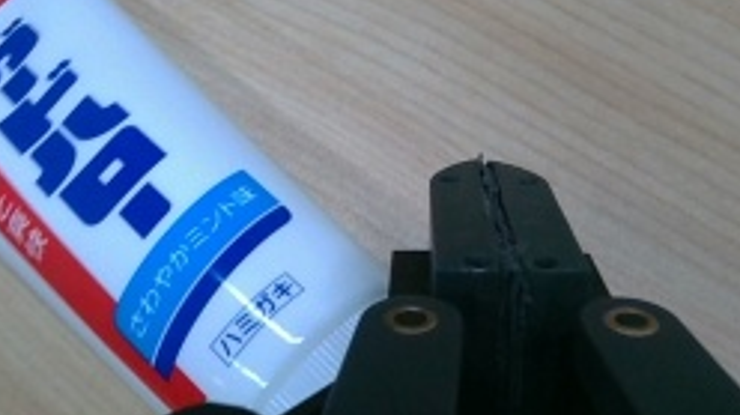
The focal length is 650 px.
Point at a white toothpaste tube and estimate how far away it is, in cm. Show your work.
Position in the image: (31, 108)
Edge pixels: (34, 288), (215, 110)
Apparent span = sqrt((215 - 34)^2 + (288 - 110)^2) = 254 px
Actual span ≈ 5.0 cm
Distance = focal length * actual span / apparent span = 650 * 5.0 / 254 = 12.8 cm
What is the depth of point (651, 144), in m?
0.145
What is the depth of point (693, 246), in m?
0.135
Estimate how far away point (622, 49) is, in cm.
15.5
